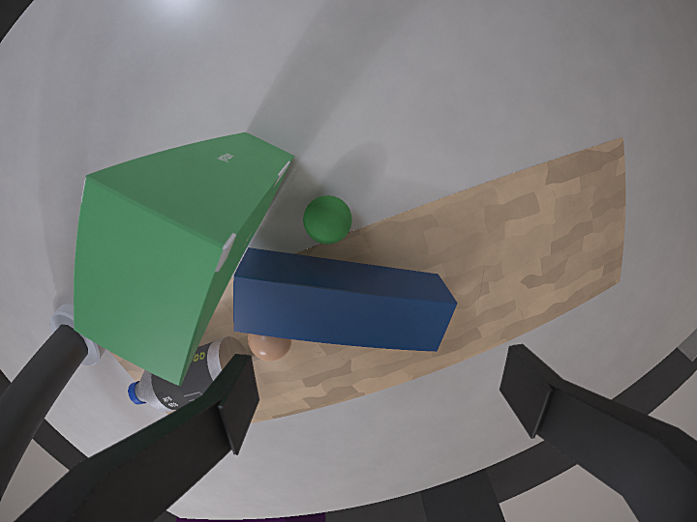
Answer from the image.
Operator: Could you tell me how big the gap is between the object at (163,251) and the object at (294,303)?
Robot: 1.2 inches
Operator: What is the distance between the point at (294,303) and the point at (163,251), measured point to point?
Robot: 6.9 inches
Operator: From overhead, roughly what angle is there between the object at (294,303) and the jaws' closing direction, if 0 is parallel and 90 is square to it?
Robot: 12°
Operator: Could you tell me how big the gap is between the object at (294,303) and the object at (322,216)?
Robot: 0.9 inches
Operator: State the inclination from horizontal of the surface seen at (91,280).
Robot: 0°
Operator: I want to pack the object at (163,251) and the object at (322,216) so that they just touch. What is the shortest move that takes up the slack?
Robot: 1.1 inches
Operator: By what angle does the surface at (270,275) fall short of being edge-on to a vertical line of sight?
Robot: 0°
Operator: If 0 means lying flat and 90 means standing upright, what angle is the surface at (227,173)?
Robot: 90°
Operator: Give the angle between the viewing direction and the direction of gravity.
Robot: 26°
